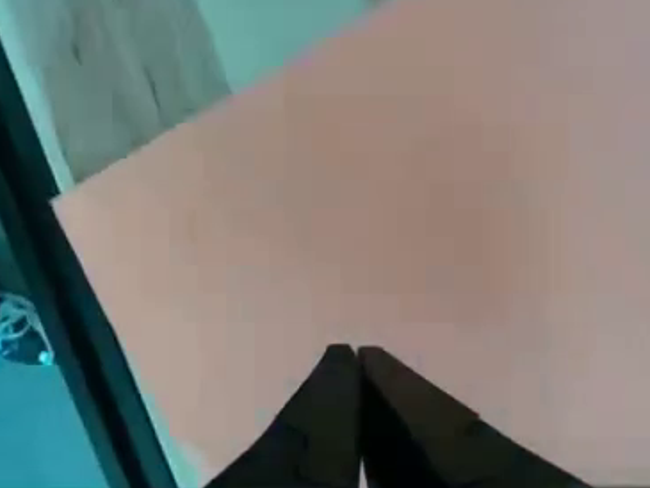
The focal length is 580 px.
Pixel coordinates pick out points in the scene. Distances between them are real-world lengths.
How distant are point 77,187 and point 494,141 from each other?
99 millimetres

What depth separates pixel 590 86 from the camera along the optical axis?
0.112 meters

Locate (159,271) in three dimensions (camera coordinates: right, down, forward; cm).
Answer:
(-4.0, 0.7, 13.8)

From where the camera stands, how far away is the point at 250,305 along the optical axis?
134 millimetres

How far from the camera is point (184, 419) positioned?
144 mm

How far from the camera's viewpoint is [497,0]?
0.370ft

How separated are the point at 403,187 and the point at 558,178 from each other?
0.100 ft

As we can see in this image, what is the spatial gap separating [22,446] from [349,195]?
3.199 feet

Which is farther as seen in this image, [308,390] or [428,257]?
[428,257]

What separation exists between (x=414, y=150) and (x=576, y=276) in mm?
42

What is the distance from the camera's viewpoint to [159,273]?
13.8 centimetres

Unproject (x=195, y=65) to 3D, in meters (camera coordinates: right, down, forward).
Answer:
(-0.029, -0.039, 0.128)

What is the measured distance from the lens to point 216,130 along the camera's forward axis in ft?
0.423

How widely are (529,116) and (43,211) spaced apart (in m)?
0.118

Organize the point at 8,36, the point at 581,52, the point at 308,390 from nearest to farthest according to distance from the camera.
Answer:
1. the point at 308,390
2. the point at 581,52
3. the point at 8,36

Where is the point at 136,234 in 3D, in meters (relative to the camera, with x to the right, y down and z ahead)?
(-0.046, -0.002, 0.139)

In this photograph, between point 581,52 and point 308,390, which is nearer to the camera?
point 308,390

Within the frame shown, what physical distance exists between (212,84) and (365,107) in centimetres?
3.4

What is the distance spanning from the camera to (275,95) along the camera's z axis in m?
0.125

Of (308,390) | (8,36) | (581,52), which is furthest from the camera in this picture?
(8,36)

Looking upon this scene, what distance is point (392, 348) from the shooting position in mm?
129

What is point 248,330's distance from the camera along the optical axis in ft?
0.443
